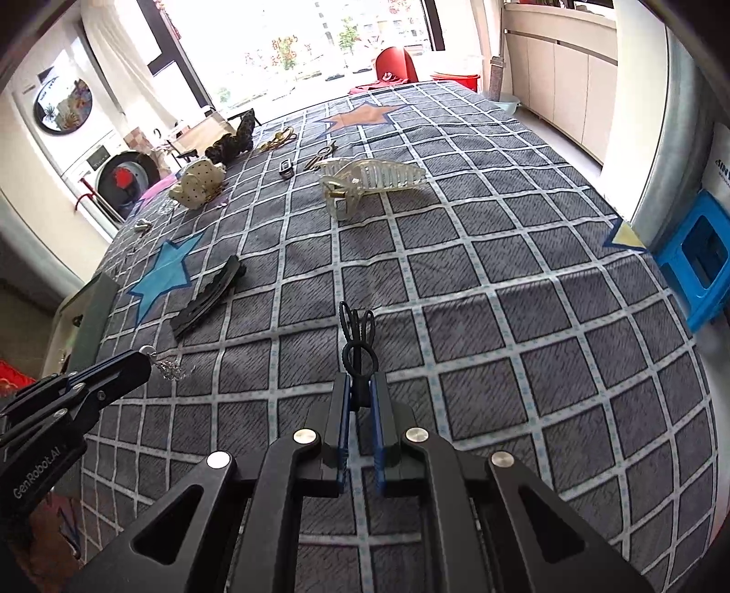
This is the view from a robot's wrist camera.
[request] Is the camera more than 27 cm away from pixel (417, 83)?
[reply] yep
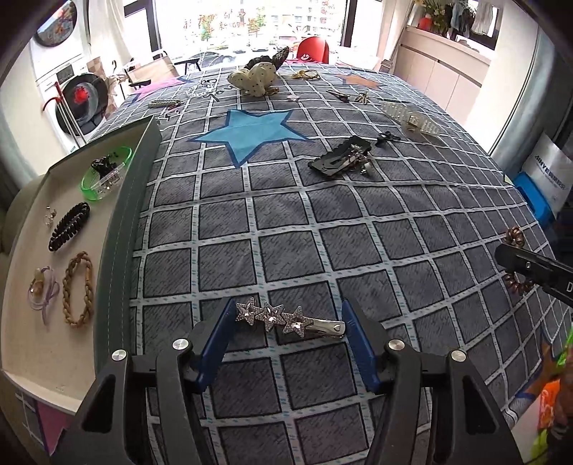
[request] Is the camera more than 20 cm away from pixel (201, 396)?
[reply] nope
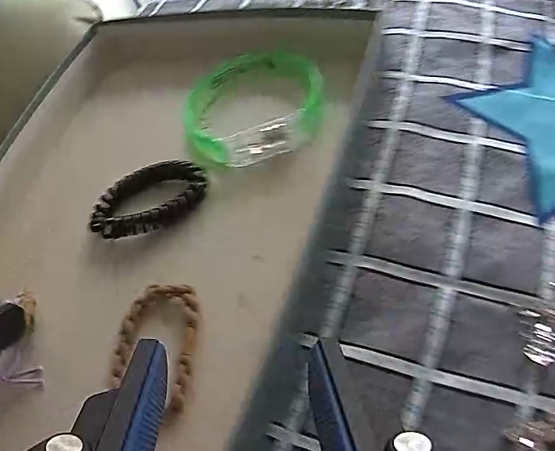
[request] Is the camera more than 7 cm away from pixel (518, 430)?
[reply] yep
